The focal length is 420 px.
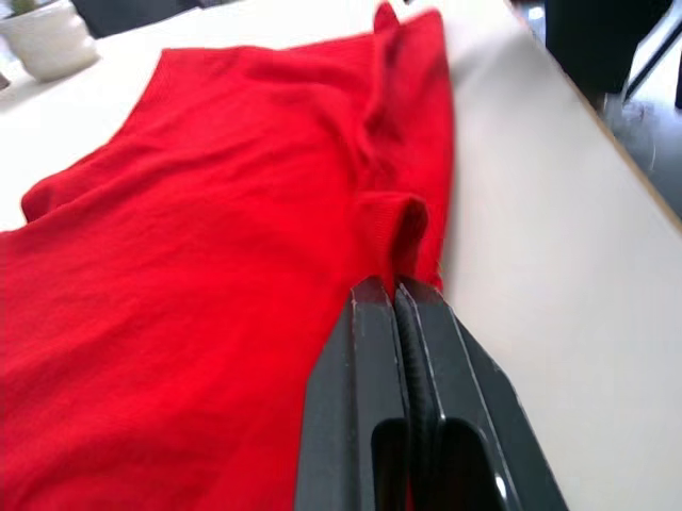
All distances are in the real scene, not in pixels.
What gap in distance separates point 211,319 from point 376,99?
0.153 m

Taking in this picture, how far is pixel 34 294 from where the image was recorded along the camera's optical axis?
0.190 meters

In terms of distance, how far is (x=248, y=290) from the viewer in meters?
0.162

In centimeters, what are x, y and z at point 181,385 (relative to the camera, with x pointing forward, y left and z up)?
(13.3, 5.0, -4.2)

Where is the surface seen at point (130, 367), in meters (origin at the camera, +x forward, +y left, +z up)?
(0.144, 0.072, -0.039)

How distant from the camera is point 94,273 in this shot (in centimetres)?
19.4

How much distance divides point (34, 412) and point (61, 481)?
0.035m

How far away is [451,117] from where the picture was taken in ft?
0.742

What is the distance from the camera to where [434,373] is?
62 mm

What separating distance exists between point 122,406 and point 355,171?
13.6cm

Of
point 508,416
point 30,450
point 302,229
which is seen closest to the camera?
point 508,416

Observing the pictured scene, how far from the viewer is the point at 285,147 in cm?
24.1

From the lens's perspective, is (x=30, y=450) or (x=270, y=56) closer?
(x=30, y=450)

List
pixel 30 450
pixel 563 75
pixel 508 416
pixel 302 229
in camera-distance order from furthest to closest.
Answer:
pixel 563 75 > pixel 302 229 > pixel 30 450 > pixel 508 416

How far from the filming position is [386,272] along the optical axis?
114mm

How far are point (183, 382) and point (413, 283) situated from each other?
0.088 metres

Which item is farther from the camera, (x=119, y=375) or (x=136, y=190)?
(x=136, y=190)

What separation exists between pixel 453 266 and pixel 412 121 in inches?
3.94

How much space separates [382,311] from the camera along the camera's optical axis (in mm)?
73

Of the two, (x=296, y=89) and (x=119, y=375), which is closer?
(x=119, y=375)

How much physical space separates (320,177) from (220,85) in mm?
179

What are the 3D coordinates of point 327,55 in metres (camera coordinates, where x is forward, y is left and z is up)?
(0.321, 0.009, 0.153)

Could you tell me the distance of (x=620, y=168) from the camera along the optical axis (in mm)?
187
